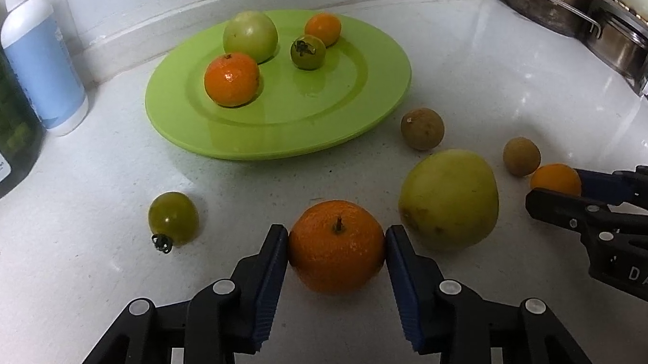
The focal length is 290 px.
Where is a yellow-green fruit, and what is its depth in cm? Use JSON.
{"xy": [449, 196], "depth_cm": 11.7}
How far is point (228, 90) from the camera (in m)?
0.190
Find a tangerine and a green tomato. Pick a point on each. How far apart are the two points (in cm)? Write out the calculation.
Tangerine: at (335, 239), depth ≈ 10.4 cm
Green tomato: at (173, 218), depth ≈ 12.6 cm
Gap across the image ≈ 7.9 cm
Depth gap = 12.6 - 10.4 = 2.2 cm
Total distance = sqrt(gap across the image^2 + depth gap^2) = sqrt(7.9^2 + 2.2^2) = 8.2 cm
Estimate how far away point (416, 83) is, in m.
0.247
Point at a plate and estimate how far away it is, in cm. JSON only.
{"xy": [301, 112], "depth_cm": 20.6}
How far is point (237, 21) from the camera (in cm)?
22.5
